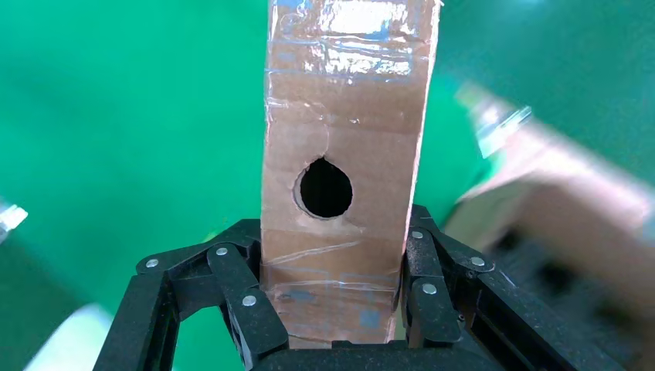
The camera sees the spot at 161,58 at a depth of 55.1 cm.
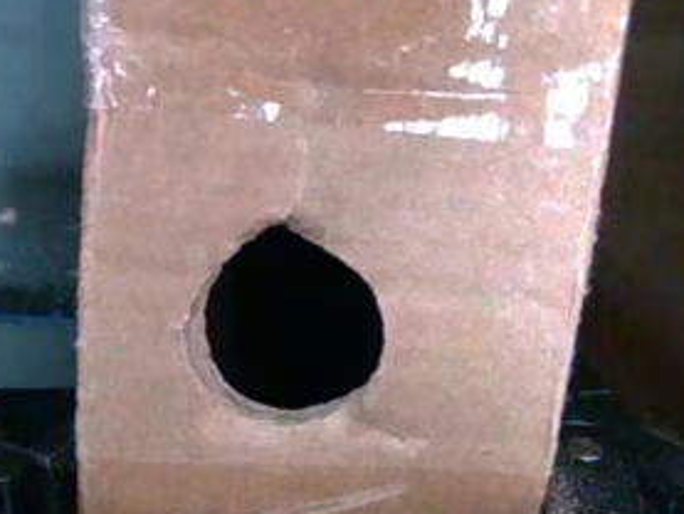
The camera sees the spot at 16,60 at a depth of 24.4 cm.
